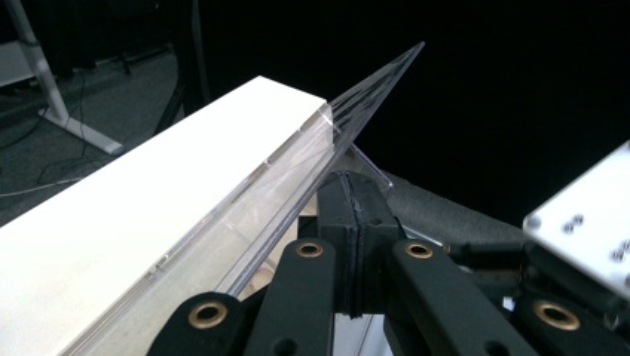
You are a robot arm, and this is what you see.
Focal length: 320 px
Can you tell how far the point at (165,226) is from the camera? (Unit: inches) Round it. About 6 inches
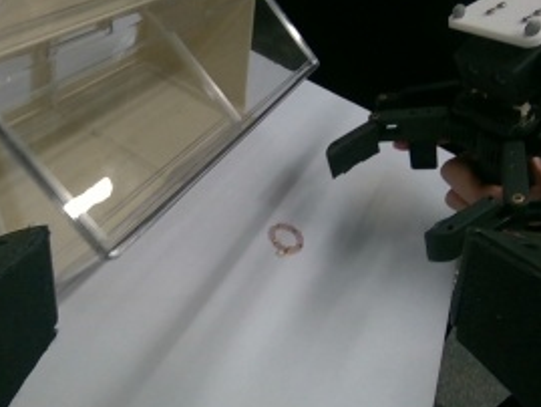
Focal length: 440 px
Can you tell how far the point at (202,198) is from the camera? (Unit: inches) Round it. About 13 inches
